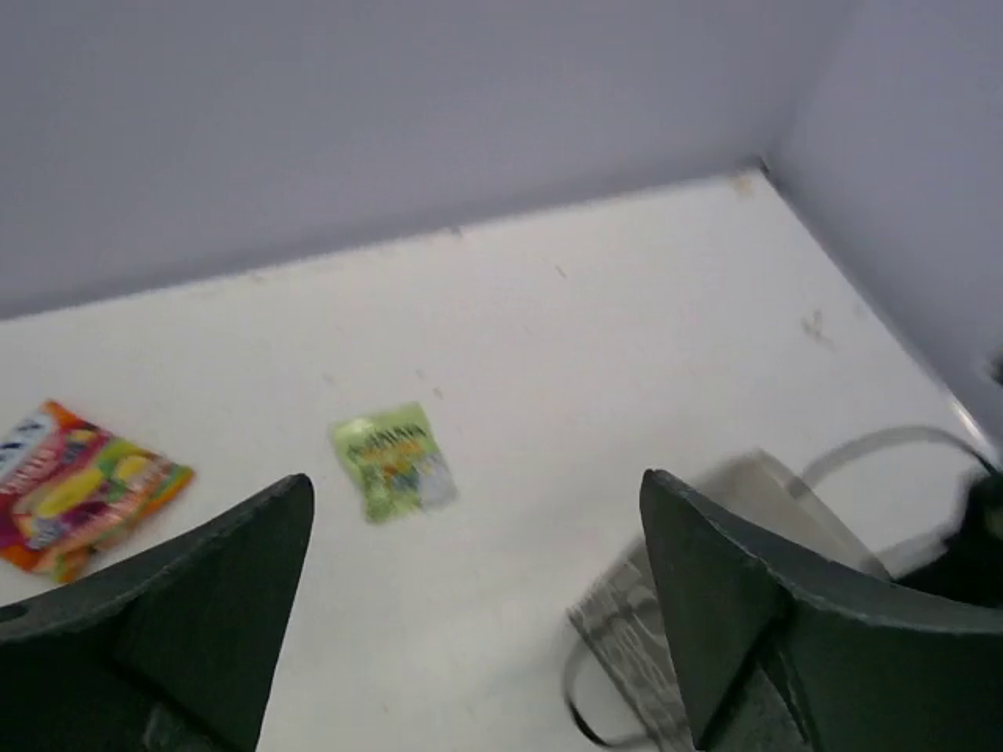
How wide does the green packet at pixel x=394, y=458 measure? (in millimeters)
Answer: 81 millimeters
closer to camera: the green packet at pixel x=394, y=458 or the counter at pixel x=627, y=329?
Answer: the green packet
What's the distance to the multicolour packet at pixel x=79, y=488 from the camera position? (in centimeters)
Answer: 49.0 centimeters
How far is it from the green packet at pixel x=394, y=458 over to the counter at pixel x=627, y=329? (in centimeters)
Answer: 28.6 centimeters
